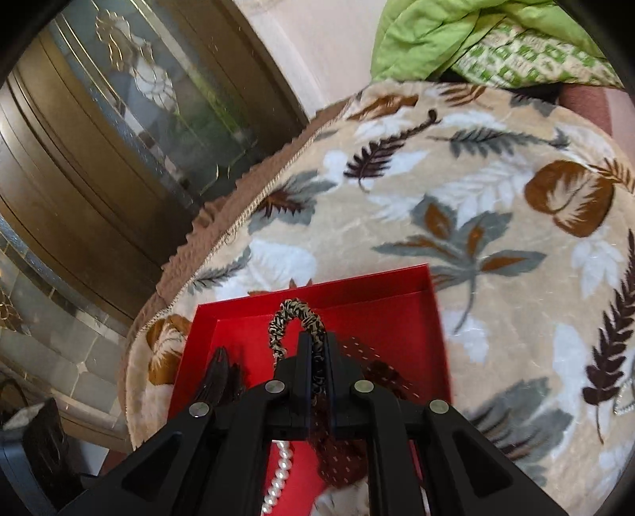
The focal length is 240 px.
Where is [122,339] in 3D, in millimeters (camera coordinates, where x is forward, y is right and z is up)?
(612, -640, -217)

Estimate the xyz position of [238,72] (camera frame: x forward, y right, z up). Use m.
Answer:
(0.591, -0.255, 0.694)

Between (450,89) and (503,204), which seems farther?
(450,89)

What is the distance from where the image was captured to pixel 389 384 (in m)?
0.12

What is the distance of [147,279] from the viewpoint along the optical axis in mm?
629

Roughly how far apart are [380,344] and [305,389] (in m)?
0.12

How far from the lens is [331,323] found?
0.21 m

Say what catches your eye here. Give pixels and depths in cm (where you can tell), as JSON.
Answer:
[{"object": "beige blanket", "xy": [456, 206], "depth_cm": 22.5}, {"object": "pale pink wall", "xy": [317, 35]}]

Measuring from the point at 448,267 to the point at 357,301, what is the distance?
8.9cm

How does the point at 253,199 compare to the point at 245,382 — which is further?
the point at 253,199

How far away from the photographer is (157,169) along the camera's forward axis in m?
0.56

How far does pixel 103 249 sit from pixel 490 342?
0.82 metres

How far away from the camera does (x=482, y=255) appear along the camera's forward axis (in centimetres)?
18.5

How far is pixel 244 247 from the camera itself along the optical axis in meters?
0.33

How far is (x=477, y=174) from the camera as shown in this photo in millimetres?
227

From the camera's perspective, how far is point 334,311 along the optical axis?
21.5 centimetres

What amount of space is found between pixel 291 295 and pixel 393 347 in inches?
3.83

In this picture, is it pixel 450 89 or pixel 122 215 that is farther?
pixel 122 215
